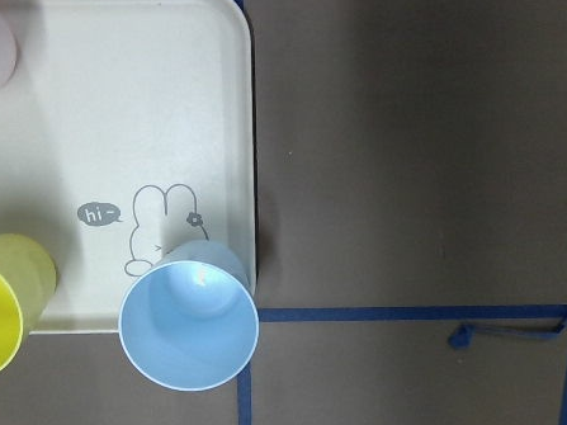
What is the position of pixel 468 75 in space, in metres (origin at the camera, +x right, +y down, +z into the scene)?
(0.117, -0.086, 0.377)

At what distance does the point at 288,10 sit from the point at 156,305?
7.90 inches

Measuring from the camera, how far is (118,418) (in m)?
0.421

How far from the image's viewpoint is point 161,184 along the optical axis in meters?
0.385

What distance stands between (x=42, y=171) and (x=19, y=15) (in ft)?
0.312

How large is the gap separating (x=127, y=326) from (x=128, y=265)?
79 mm

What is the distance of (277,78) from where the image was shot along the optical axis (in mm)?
374

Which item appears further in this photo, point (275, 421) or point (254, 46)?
point (275, 421)

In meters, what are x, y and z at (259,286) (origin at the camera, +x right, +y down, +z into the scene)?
(-0.017, 0.051, 0.403)

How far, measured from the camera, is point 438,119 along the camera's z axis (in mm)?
382

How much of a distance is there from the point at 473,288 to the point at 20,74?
1.076ft

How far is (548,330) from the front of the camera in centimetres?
41.7

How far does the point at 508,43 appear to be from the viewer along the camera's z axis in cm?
37.3

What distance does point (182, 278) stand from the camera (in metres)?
0.397

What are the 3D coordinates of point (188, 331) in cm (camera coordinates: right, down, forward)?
(-6.2, 7.7, 37.8)

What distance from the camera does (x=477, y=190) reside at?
1.290 ft

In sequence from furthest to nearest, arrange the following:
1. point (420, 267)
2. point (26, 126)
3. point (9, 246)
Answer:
point (420, 267)
point (26, 126)
point (9, 246)

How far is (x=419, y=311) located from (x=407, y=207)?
0.075 m

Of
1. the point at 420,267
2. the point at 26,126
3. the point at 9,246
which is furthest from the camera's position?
the point at 420,267

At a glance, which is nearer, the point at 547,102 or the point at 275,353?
the point at 547,102

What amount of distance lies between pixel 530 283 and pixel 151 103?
11.13 inches

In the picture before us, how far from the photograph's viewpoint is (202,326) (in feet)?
1.268

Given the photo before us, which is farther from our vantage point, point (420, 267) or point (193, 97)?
point (420, 267)
